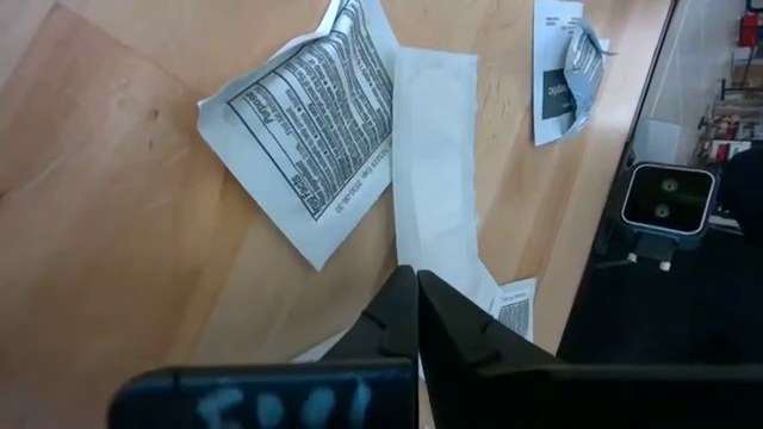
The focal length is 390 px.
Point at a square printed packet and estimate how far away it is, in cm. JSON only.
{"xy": [312, 119], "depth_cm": 8.6}
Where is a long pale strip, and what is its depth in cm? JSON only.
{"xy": [435, 143], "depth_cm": 11.7}
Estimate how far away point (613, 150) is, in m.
0.251
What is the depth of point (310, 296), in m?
0.097
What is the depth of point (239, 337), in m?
0.085
